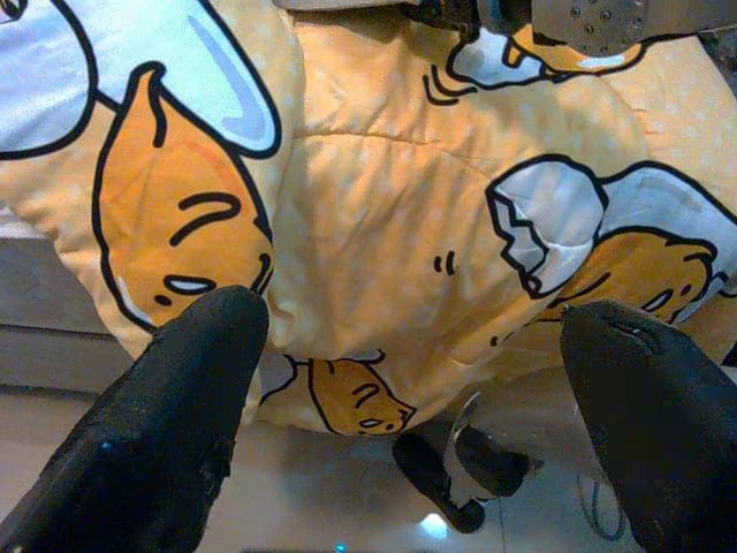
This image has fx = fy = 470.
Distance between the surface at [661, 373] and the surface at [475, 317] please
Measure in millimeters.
377 millimeters or so.

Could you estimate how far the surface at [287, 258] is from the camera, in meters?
It's roughly 0.373 meters from the lens.

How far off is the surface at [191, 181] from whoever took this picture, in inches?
Roughly 11.3 inches from the viewpoint.

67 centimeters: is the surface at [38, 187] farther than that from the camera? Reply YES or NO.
NO

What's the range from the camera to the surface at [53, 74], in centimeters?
Around 28.3 centimeters.

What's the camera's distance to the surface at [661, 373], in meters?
Around 0.072 meters.

